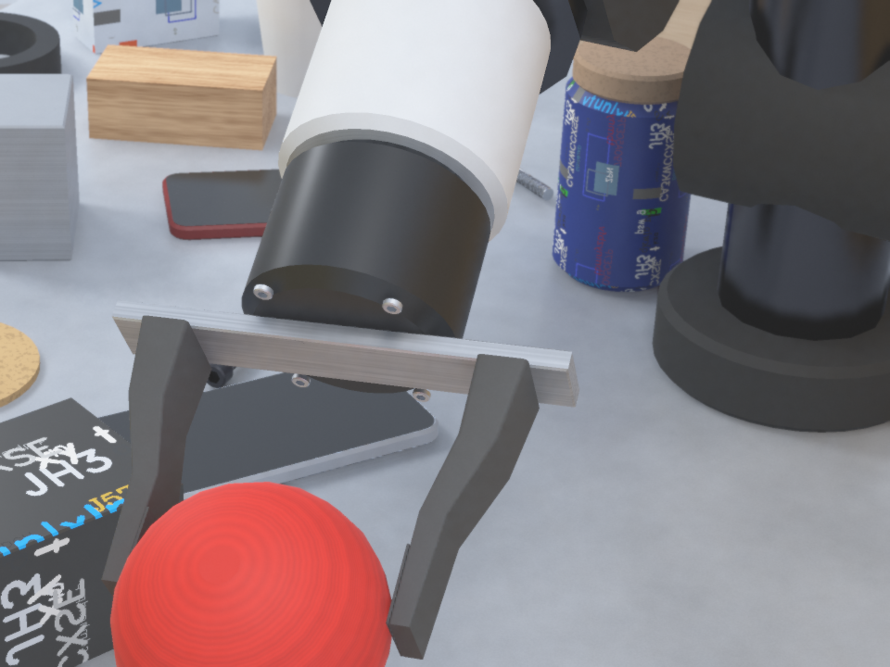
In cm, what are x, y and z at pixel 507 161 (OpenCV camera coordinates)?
(1.7, -4.6, 51.0)

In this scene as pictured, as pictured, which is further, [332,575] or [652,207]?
[652,207]

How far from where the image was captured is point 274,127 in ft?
3.827

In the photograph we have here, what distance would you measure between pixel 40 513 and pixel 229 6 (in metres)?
0.729

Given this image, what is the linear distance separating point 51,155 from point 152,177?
131 millimetres

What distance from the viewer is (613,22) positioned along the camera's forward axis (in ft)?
1.815

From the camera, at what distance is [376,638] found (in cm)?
43.5

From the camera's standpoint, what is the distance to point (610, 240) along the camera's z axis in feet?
3.202

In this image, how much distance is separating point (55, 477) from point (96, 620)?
55 millimetres

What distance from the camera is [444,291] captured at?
48.2cm

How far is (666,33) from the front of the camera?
3891 mm

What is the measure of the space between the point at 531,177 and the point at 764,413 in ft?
0.883

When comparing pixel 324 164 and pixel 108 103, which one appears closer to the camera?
pixel 324 164

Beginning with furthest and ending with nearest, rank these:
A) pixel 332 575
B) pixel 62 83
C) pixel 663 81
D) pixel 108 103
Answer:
pixel 108 103, pixel 62 83, pixel 663 81, pixel 332 575

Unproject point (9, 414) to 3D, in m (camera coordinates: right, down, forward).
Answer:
(-0.197, 0.037, 0.863)

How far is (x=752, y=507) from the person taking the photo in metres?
0.825

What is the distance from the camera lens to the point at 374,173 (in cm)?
48.6
